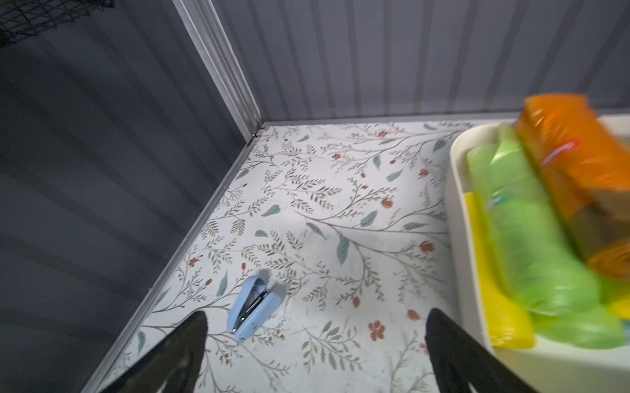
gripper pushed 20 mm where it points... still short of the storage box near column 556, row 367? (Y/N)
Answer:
Y
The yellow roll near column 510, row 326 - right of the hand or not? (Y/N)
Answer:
Y
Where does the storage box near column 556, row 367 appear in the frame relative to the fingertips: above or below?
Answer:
Below
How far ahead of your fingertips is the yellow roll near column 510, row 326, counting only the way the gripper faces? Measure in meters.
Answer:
0.044 m
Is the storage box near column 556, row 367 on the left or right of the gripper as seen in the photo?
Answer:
Right
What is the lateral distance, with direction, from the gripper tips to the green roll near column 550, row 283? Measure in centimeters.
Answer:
Right by 15.3 cm
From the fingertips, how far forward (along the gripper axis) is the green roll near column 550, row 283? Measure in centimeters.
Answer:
4.1 cm
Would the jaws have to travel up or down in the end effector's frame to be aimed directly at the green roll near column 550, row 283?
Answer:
Down
